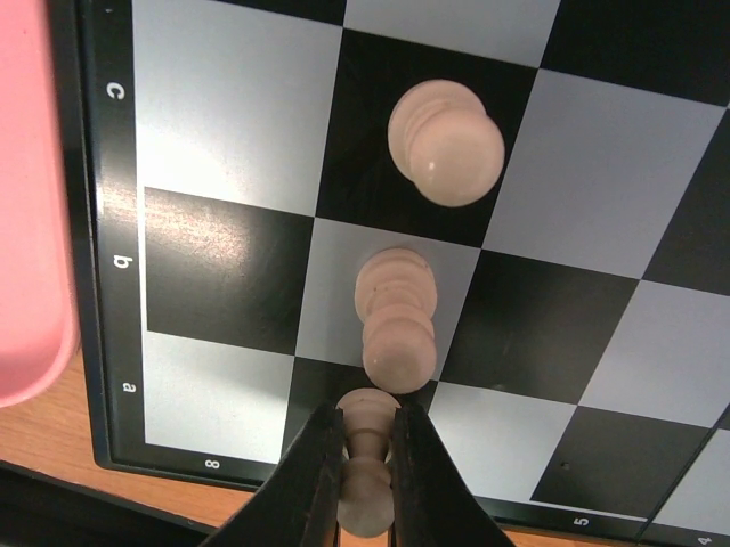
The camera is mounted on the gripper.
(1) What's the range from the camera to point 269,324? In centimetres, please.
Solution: 9.2 cm
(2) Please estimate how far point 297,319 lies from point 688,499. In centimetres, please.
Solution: 10.6 cm
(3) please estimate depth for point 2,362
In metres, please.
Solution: 0.111 m
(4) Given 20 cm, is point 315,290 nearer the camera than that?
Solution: yes
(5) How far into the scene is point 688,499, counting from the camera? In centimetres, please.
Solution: 11.0 cm
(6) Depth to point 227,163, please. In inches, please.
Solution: 3.1 in
